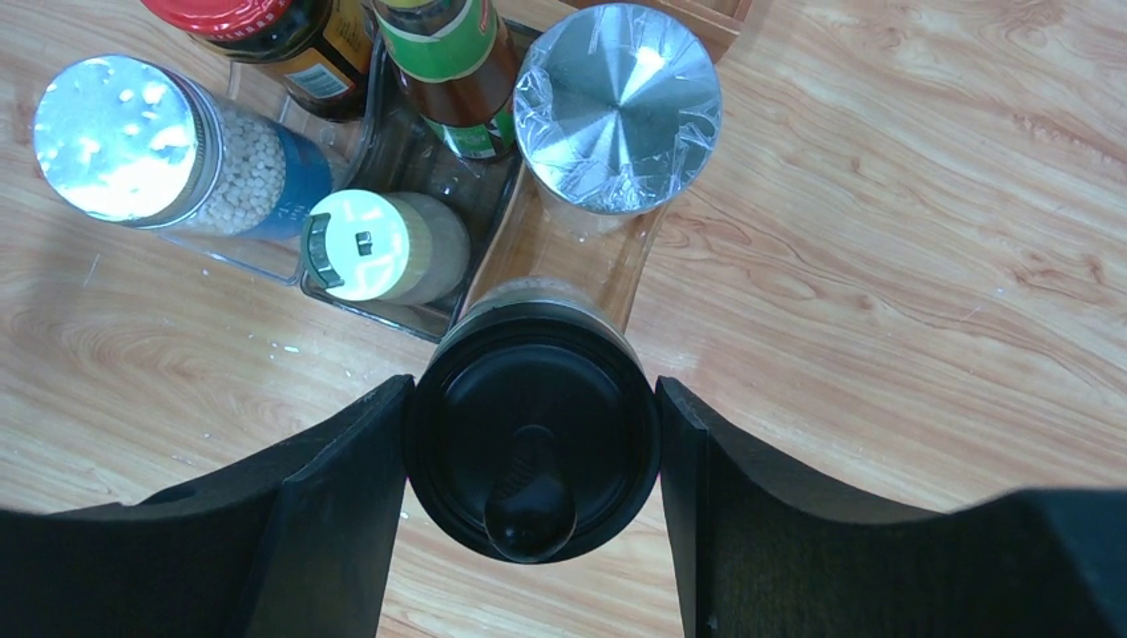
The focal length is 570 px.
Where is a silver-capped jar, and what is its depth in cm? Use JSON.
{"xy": [158, 156], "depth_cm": 19.3}
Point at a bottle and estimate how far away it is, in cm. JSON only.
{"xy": [448, 40], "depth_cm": 18.8}
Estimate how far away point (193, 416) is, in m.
0.357
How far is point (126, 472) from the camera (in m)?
0.361
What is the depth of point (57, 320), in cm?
35.3
